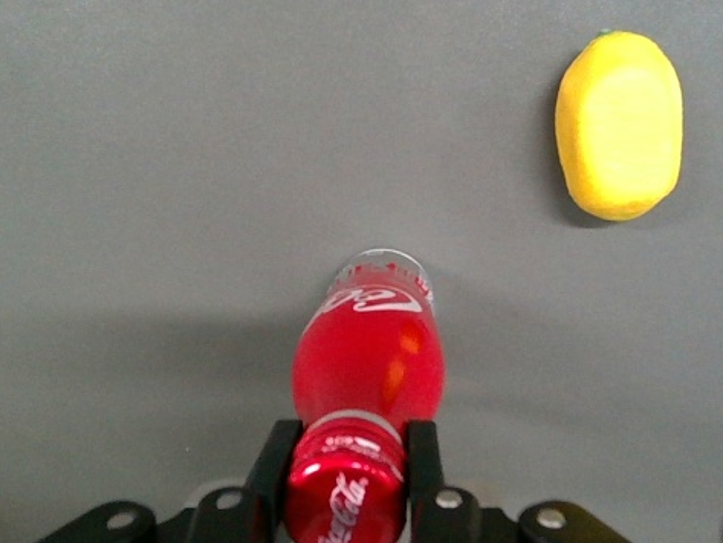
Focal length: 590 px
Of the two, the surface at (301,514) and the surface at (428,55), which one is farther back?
surface at (428,55)
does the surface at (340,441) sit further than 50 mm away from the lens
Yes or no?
yes
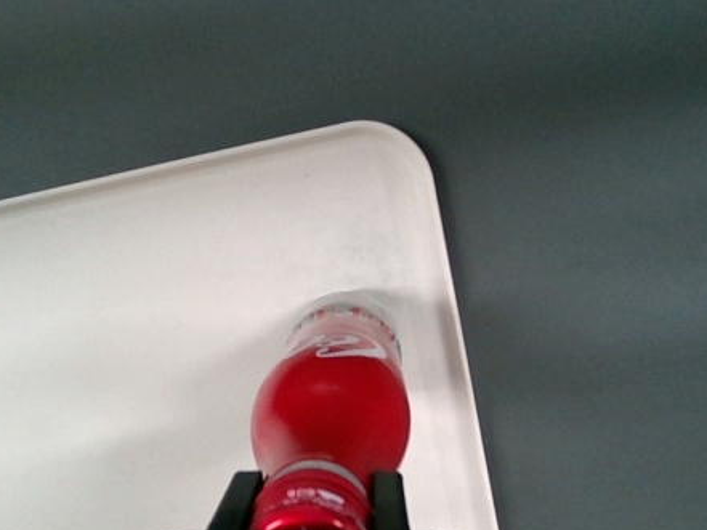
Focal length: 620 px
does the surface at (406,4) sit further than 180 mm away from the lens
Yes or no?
yes
